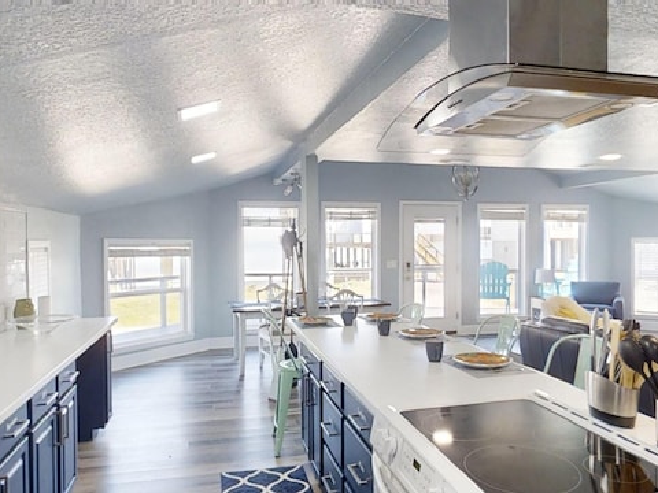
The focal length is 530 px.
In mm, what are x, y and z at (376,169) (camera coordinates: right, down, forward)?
(699, -1143, 7869)

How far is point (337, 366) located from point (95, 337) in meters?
1.93

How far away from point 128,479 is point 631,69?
11.6 feet

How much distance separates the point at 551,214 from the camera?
338 inches

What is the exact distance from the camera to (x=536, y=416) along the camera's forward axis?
1.70 metres

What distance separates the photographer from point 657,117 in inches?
132

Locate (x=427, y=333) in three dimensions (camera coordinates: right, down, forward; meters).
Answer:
(0.57, 0.51, 3.10)

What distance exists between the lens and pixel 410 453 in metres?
1.48

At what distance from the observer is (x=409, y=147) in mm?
4096

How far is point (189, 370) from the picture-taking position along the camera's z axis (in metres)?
6.05

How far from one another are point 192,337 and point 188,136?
416 cm

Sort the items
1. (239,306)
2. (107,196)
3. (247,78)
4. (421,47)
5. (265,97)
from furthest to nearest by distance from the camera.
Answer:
(239,306) > (107,196) > (265,97) > (247,78) > (421,47)

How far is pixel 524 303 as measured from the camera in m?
8.41

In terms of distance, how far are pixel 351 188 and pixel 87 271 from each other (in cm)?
367

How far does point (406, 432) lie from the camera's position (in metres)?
1.56

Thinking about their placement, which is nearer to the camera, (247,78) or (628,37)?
(628,37)

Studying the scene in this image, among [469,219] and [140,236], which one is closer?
[140,236]

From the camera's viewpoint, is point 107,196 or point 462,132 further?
point 107,196

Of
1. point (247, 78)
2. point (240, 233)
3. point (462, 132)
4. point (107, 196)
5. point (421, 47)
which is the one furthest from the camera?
point (240, 233)

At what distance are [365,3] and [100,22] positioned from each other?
0.79 metres

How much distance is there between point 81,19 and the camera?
1.49 metres

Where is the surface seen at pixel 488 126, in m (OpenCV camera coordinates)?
(0.49, -0.37, 1.64)

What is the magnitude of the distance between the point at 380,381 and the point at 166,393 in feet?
11.8
